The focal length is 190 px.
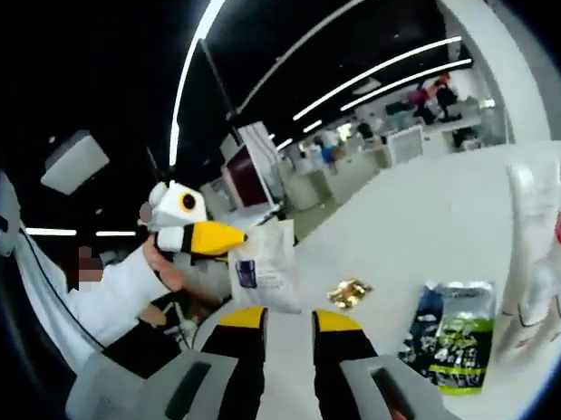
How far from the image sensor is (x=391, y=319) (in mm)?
194

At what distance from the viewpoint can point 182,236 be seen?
15.8 cm

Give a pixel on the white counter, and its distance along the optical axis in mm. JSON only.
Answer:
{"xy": [414, 230], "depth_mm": 346}

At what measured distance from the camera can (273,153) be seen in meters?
4.218

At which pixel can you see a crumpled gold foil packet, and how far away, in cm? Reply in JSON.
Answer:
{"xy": [348, 291], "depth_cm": 29.9}

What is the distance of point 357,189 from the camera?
254.6 centimetres

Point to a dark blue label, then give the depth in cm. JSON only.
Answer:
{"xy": [247, 274], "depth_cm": 13.3}

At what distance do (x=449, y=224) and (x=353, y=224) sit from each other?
11.31 inches

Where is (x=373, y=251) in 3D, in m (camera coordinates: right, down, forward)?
(0.198, 0.086, 0.368)

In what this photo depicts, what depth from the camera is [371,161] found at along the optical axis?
2298 mm

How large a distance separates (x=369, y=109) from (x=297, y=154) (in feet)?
6.466

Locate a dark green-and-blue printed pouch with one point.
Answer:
(450, 336)

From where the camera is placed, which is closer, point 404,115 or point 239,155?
point 239,155

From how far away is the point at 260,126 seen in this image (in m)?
4.242

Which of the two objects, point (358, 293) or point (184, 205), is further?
point (358, 293)

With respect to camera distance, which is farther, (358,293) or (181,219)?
(358,293)

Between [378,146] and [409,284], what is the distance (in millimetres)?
2403

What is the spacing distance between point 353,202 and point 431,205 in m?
0.362

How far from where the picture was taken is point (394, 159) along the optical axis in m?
1.428

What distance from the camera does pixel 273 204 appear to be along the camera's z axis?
0.636 m

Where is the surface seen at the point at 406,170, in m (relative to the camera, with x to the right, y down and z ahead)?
(0.590, -0.196, 0.755)
